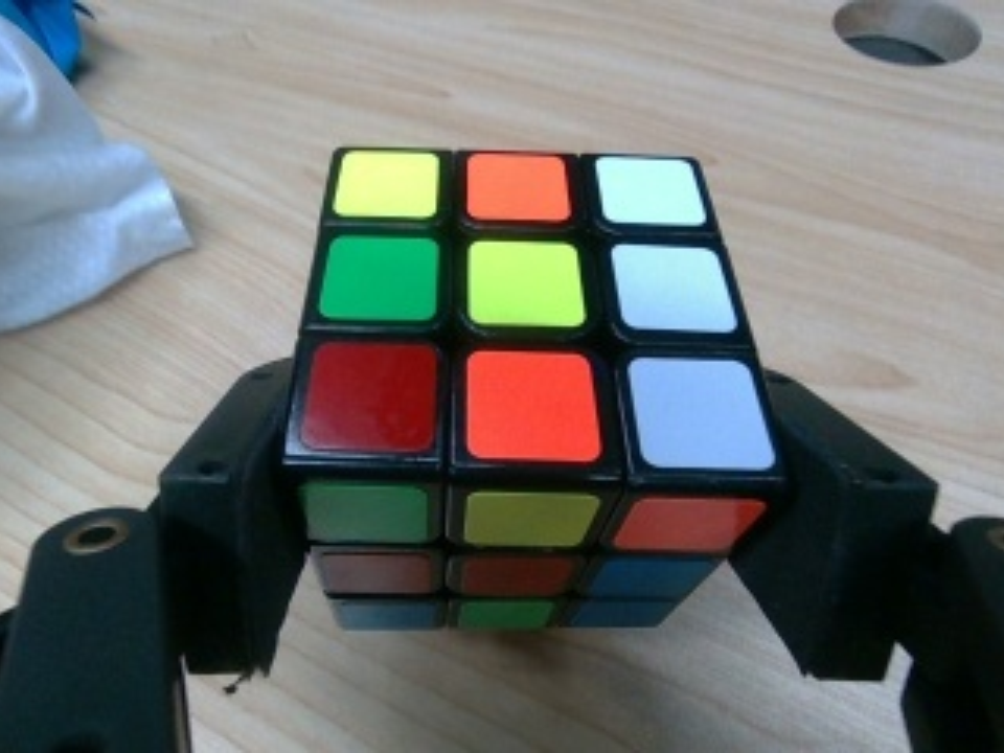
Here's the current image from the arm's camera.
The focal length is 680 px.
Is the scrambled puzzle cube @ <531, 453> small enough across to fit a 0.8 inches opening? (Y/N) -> N
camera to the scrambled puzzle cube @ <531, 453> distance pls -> 64 millimetres
